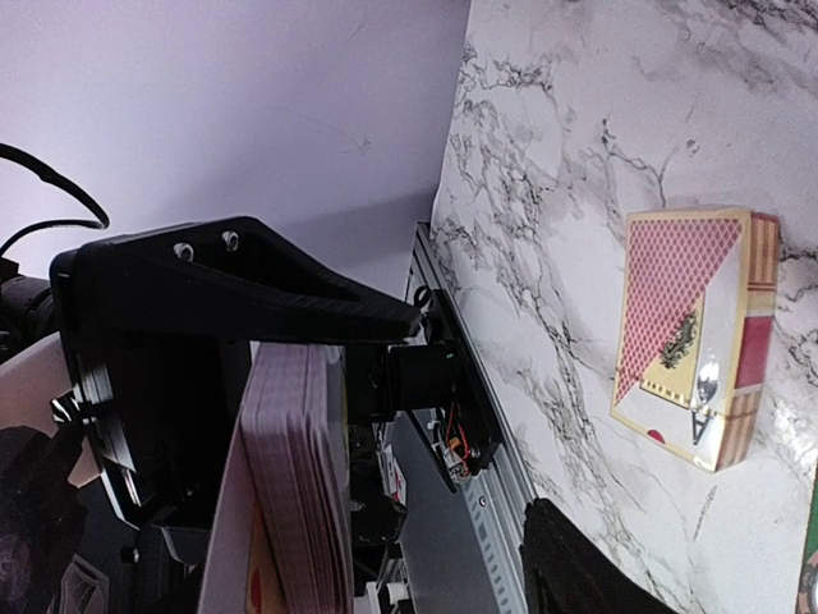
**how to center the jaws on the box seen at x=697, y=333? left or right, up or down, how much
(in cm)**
10.5 to the right / 2.1 up

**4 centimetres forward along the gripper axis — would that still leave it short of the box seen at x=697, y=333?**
Yes

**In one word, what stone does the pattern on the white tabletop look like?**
Marble

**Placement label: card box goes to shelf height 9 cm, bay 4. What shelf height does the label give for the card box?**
The label gives a shelf height of 9 cm.

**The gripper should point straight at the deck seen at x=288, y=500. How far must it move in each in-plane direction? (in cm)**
2.0 to the left / 2.7 up

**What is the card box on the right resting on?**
The card box is resting on a white surface with dark veins.

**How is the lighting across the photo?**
The tabletop is brightly lit, while the lower left area around the black equipment is dark.

